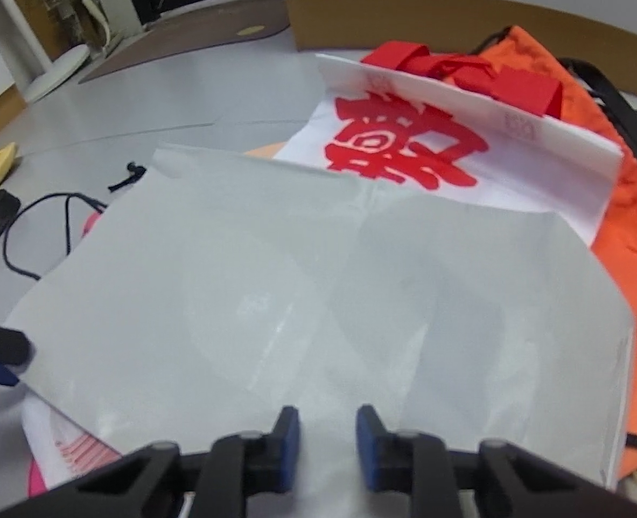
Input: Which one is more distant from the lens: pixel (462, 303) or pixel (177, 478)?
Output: pixel (462, 303)
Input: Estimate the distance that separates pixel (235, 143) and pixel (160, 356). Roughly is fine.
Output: 10 inches
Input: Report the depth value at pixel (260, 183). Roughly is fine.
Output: 9 inches
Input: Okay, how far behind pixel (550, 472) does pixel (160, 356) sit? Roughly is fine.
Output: 4 inches
